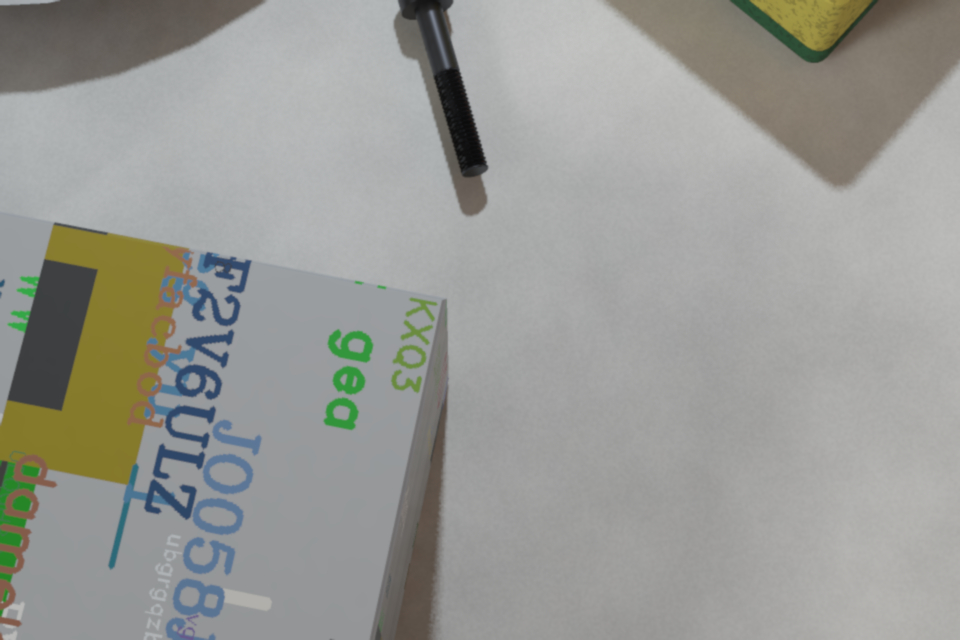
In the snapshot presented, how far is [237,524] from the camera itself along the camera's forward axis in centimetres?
38.6

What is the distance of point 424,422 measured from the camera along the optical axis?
15.85 inches

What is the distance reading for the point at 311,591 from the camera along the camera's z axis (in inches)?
15.07

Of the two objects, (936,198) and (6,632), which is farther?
(936,198)

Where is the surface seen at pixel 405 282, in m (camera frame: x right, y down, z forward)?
(-0.015, -0.008, 0.462)

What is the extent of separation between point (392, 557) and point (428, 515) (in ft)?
0.205

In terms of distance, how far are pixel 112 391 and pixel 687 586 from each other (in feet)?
0.409

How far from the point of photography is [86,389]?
392 mm

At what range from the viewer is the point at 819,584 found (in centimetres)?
44.6

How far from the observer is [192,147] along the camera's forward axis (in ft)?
1.539

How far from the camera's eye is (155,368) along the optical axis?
39.3 centimetres

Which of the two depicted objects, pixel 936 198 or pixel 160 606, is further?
pixel 936 198

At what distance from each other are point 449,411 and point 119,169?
86 millimetres

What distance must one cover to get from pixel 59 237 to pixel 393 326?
0.202ft

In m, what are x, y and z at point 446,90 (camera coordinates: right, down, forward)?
(-0.007, -0.047, 0.464)

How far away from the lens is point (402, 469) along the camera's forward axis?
1.275ft

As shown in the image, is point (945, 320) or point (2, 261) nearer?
point (2, 261)
